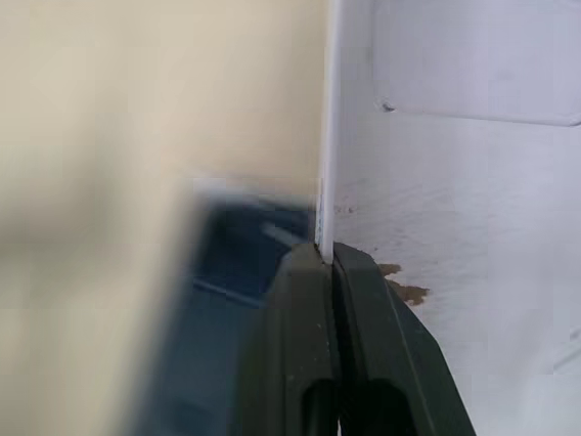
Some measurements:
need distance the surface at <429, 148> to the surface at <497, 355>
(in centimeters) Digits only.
6
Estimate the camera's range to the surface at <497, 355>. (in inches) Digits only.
4
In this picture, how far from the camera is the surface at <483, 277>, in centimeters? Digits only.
11
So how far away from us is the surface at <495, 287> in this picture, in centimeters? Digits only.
11
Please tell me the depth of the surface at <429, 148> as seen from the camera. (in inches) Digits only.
5
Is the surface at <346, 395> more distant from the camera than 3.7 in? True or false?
false
